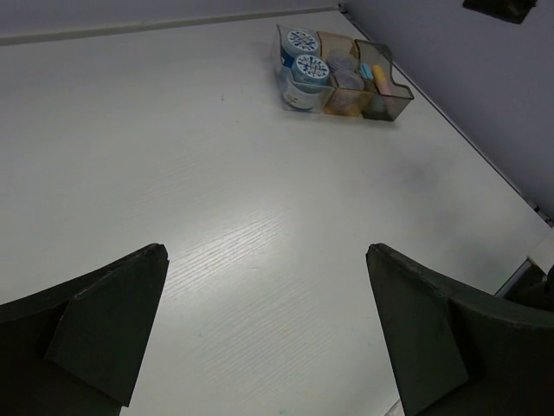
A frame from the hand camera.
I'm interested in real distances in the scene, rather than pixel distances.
Q1. Determine the distance from point (x=165, y=182) to point (x=493, y=263).
A1. 53.7 cm

Q2. Let me know the depth of point (x=22, y=264).
A2. 34.9 cm

Q3. From where this photo was taken, how far away is point (x=165, y=182)?
A3. 44.9 cm

Q4. Which is nearer in depth, point (x=59, y=269) or point (x=306, y=303)?
A4. Point (x=59, y=269)

Q5. Guess how far point (x=493, y=263) is from the lens.
A5. 56.2 cm

